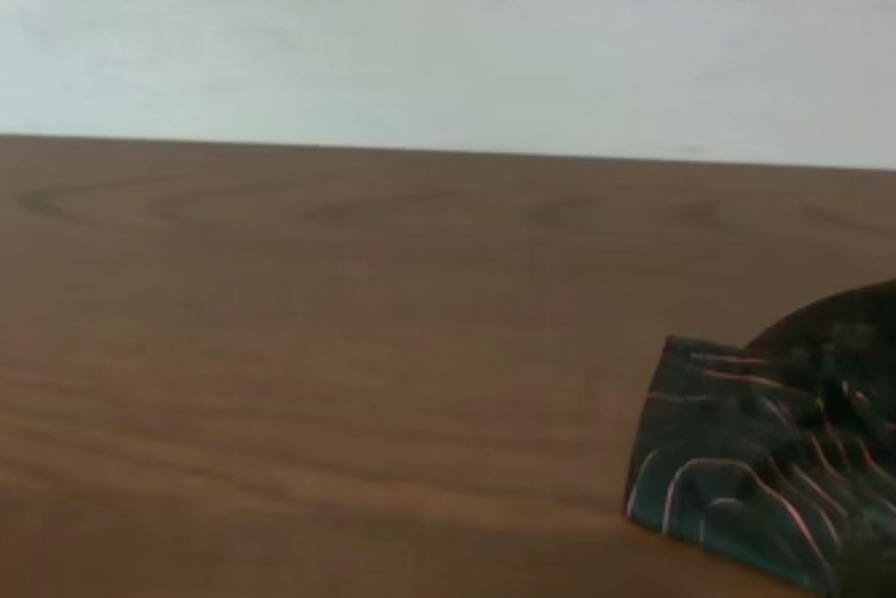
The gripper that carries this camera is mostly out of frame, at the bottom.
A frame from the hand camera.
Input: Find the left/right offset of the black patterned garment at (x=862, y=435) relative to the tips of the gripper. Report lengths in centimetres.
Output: Right: 18.3 centimetres.
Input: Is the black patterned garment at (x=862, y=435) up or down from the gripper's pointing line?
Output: Down.
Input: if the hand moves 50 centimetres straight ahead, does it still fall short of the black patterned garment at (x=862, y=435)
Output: No.
